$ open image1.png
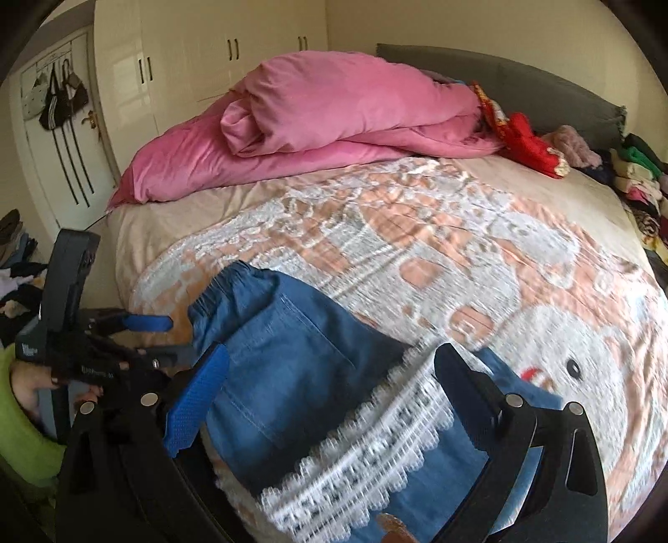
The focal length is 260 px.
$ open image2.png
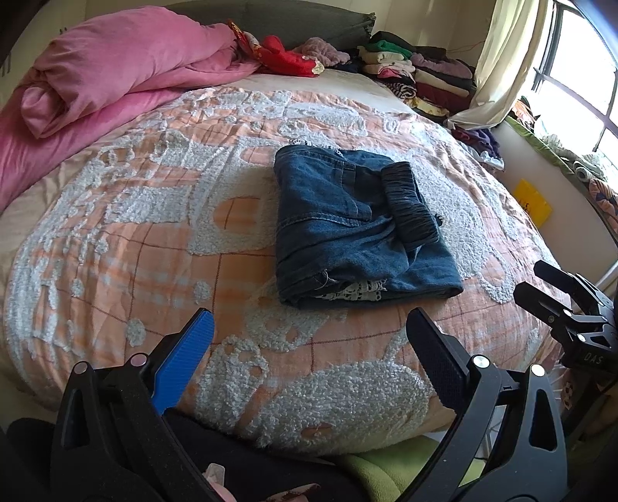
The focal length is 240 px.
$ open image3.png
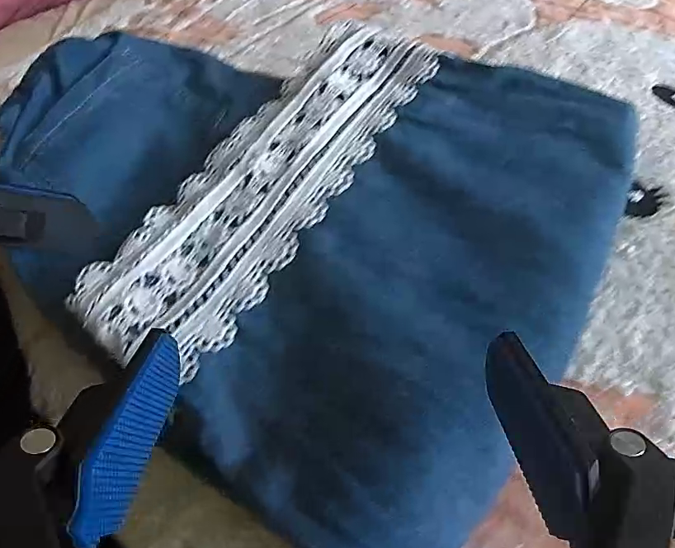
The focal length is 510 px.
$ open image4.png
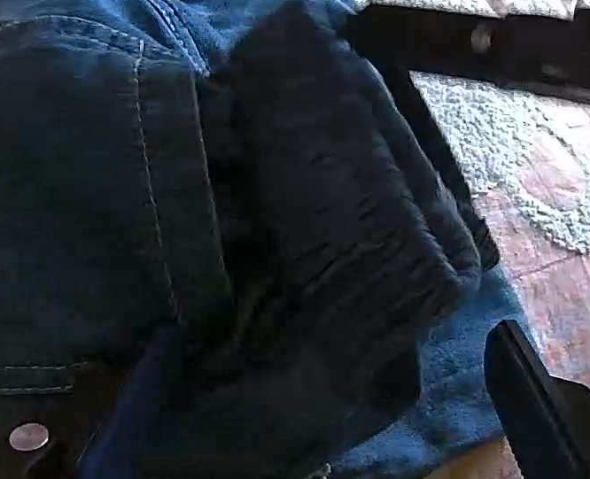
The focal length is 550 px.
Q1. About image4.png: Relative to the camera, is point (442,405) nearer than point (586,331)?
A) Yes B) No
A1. A)

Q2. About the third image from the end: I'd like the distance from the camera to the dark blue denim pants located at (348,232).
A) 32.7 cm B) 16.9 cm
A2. B)

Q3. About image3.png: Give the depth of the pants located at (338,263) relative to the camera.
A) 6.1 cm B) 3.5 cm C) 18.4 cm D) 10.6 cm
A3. C)

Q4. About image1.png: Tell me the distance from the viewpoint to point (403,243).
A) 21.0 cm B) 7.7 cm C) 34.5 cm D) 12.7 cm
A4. C)

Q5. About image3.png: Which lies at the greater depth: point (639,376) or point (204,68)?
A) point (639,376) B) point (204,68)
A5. B)

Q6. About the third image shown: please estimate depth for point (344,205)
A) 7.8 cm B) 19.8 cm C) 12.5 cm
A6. B)

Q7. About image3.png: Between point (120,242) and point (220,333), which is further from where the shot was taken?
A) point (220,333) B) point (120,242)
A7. B)

